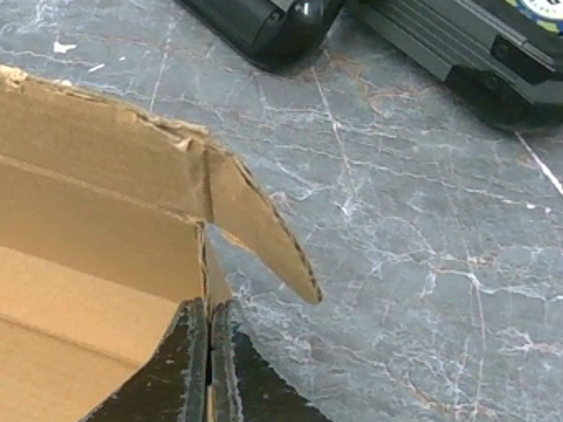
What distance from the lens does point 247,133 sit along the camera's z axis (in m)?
0.322

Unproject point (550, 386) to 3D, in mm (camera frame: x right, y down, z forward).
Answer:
(98, 65, 269)

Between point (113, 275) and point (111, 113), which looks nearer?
point (111, 113)

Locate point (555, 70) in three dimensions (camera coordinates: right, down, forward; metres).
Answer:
(0.100, -0.052, 0.275)

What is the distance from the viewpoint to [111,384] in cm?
25.6

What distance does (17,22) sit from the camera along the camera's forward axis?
351 mm

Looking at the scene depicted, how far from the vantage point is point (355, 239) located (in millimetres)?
297

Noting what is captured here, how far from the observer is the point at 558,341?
0.915ft

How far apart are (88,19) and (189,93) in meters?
0.072

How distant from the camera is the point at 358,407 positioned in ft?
0.854

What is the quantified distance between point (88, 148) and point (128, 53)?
0.221 metres

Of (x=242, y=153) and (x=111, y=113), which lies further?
(x=242, y=153)

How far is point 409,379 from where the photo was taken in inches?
10.52

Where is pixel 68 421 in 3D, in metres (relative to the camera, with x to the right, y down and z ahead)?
(-0.076, 0.075, 0.248)

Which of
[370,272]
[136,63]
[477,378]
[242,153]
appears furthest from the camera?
[136,63]

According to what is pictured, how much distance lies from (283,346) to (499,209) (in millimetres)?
110

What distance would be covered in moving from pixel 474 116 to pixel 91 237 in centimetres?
20.1

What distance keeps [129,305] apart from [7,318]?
5.3cm

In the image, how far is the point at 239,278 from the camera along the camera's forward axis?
0.936 ft

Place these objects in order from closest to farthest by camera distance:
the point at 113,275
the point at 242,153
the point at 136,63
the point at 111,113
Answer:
the point at 111,113, the point at 113,275, the point at 242,153, the point at 136,63

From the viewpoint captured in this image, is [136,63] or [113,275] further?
[136,63]

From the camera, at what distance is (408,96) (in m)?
0.338

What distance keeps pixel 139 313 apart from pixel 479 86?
0.167 m
